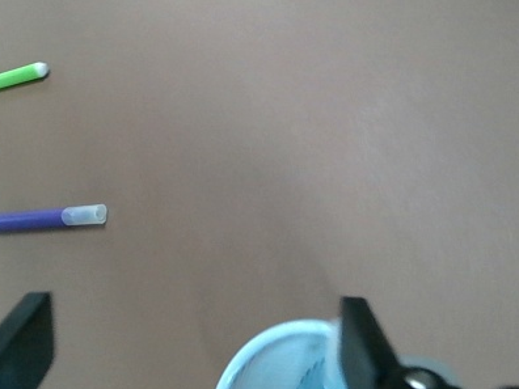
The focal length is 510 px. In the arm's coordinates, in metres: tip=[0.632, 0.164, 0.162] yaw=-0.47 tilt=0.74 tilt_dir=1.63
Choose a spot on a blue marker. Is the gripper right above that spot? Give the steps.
Blue marker: at (76, 215)
Where the gripper would land: (278, 332)
Error right in the image ≈ -0.199 m
Error up in the image ≈ 0.109 m
Image right, in the arm's axes = (cos(yaw), sin(yaw)) = (cos(-0.47), sin(-0.47)) = (0.892, -0.453)
Image up, in the arm's axes = (-sin(yaw), cos(yaw)) = (0.453, 0.892)
Move = error right × image right + error up × image up = -0.199 × (0.892, -0.453) + 0.109 × (0.453, 0.892) = (-0.128, 0.187) m
Target = tip + move = (0.632, 0.164) + (-0.128, 0.187) = (0.504, 0.351) m
Length of the move = √((-0.128)² + 0.187²) = 0.227 m
Lined up (within 0.02 m)? 0.227 ≥ 0.02, so no
